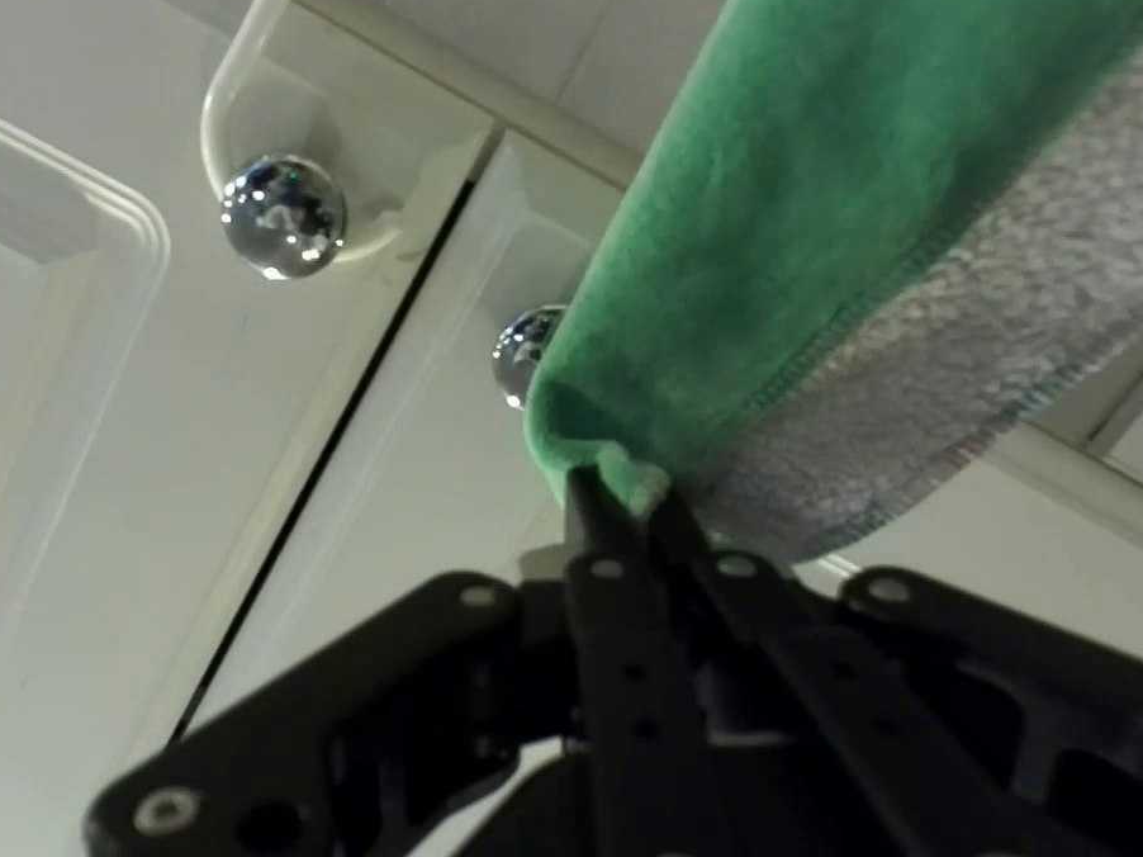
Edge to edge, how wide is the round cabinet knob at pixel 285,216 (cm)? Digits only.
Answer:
3.1
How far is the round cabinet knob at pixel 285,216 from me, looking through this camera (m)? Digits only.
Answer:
0.235
